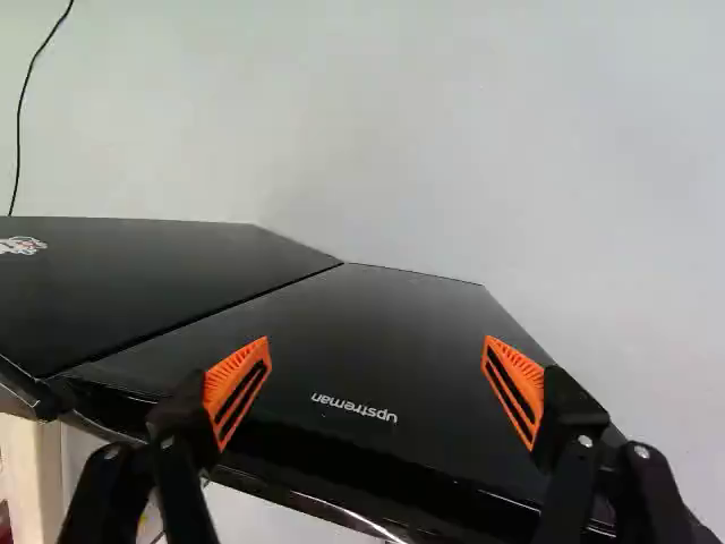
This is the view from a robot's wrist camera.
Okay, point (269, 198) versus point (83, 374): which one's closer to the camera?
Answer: Point (83, 374) is nearer.
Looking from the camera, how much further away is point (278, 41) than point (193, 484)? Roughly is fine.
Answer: That's about 79 centimeters.
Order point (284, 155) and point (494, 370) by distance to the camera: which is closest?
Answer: Closer: point (494, 370)
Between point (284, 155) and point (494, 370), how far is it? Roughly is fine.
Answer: The distance is about 101 centimeters.
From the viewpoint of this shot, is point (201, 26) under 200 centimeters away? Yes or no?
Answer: yes
